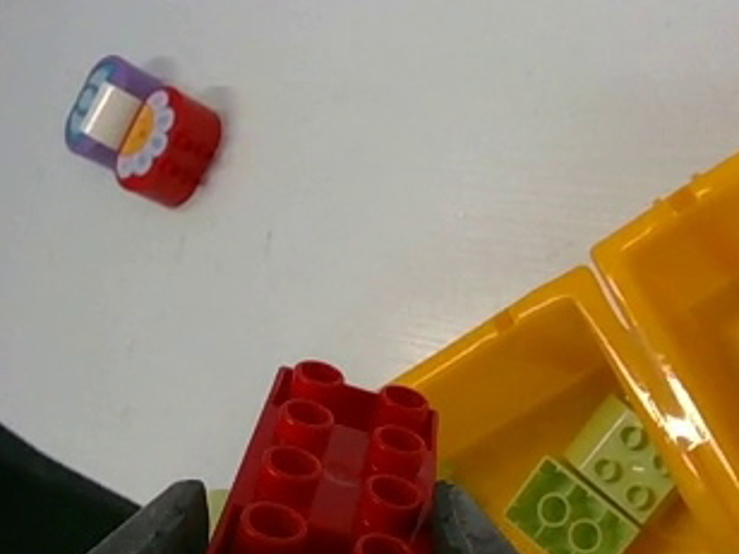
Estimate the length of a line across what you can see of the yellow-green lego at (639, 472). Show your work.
Physical size ~ 4.4 cm
Endpoints: (586, 424), (668, 499)
Apparent size = sqrt((668 - 586)**2 + (499 - 424)**2) = 111 px
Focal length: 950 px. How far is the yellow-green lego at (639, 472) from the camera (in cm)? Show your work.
Distance = focal length * physical size / apparent size = 950 * 4.4 / 111 = 37.7 cm
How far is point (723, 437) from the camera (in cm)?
28.7
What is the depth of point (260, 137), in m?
0.522
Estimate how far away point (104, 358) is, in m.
0.565
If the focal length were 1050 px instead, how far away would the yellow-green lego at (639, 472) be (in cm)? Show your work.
Distance = focal length * physical size / apparent size = 1050 * 4.4 / 111 = 41.6 cm
